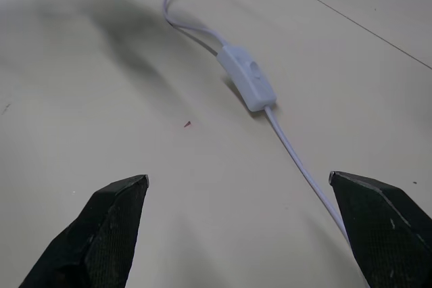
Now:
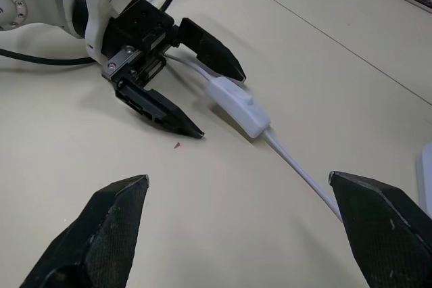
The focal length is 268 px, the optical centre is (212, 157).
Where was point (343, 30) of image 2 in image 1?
[359, 13]
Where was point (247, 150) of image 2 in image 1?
[250, 130]
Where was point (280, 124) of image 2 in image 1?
[285, 105]
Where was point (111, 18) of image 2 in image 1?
moved
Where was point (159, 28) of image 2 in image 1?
moved
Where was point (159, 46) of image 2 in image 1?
moved
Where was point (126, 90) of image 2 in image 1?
moved
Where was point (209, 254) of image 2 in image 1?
[202, 229]
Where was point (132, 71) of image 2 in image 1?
moved
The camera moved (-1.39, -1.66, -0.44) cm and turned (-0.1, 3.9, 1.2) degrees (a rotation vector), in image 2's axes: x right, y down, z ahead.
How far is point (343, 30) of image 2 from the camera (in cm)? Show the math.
Match in image 1: (359, 13)
Lens distortion: small
Corrected for the turn = (359, 13) rotated by (0.1, -3.9, -1.2) degrees = (333, 14)
Shift in y = 14 - 30 = -16 px
Pixels from centre = 14 - 157 = -143 px
Depth = (focal length × move down - pixels from centre × move ahead) / shift = (268 × (-1.66) - (-143) × (-0.44)) / (-16) = (-444.88 - 62.92) / (-16) = -507.8 / (-16) = 31.7 cm
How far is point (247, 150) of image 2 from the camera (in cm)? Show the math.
Match in image 1: (250, 130)
Lens distortion: small
Corrected for the turn = (250, 130) rotated by (0.1, -3.9, -1.2) degrees = (231, 129)
Shift in y = 129 - 150 = -21 px
Pixels from centre = 129 - 157 = -28 px
Depth = (focal length × move down - pixels from centre × move ahead) / shift = (268 × (-1.66) - (-28) × (-0.44)) / (-21) = (-444.88 - 12.32) / (-21) = -457.2 / (-21) = 21.8 cm
